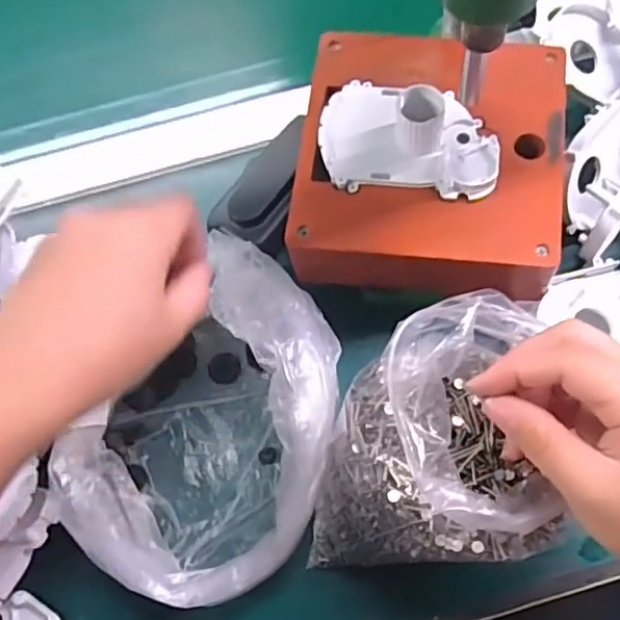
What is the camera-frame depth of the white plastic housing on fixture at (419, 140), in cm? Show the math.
Edges: (318, 133), (499, 146)
Physical span across the view ≈ 10.2 cm
Apparent span = √((499 - 318)² + (146 - 133)²) = 181 px
Focal length ≈ 630 px
Distance = focal length · physical span / apparent span = 630 · 10.2 / 181 = 35.5 cm
